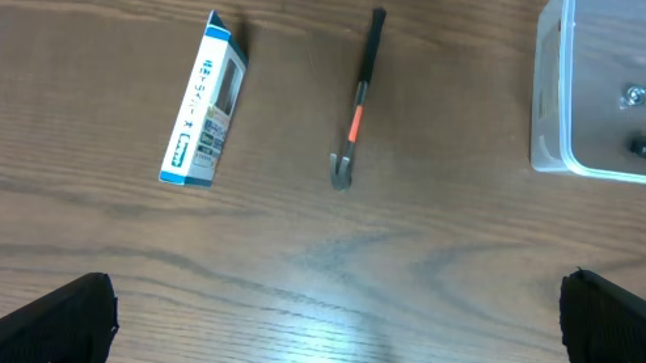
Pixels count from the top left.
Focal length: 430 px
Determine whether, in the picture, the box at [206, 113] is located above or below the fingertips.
above
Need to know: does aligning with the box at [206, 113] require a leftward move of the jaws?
yes
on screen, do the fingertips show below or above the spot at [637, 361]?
above
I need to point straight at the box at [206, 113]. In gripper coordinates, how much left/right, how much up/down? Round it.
left by 12 centimeters, down by 6 centimeters
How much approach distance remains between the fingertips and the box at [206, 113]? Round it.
about 25 centimeters
